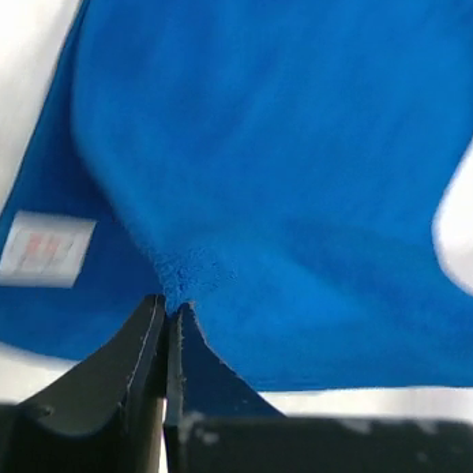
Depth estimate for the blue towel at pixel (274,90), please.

Roughly 10.8 in from the viewpoint.

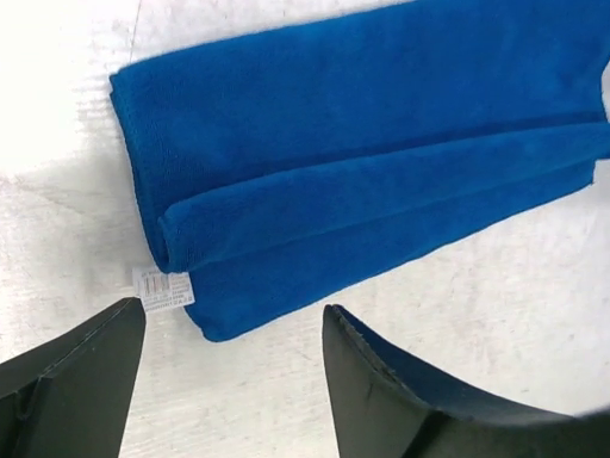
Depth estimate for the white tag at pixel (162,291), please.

Roughly 9.9 in from the viewpoint.

